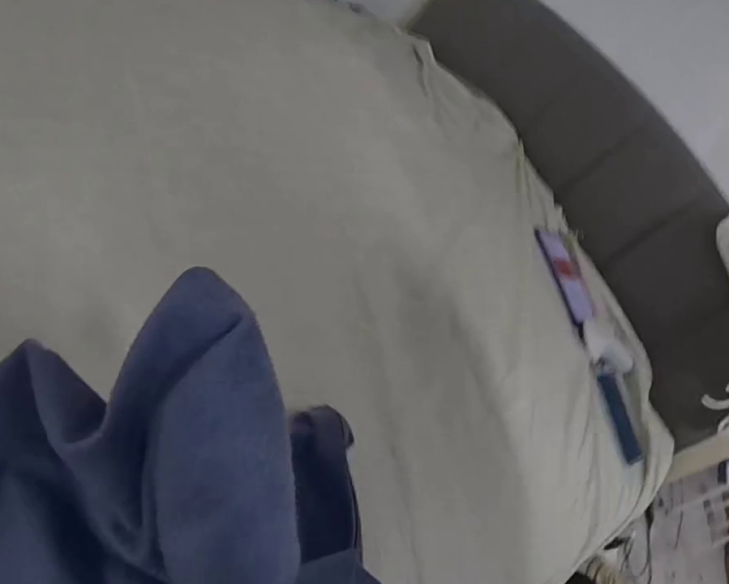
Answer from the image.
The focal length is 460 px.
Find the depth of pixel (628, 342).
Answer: 668 mm, roughly.
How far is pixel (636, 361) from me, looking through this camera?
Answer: The depth is 661 mm.
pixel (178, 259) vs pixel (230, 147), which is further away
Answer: Pixel (230, 147) is further.
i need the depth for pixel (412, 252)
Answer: The depth is 455 mm.
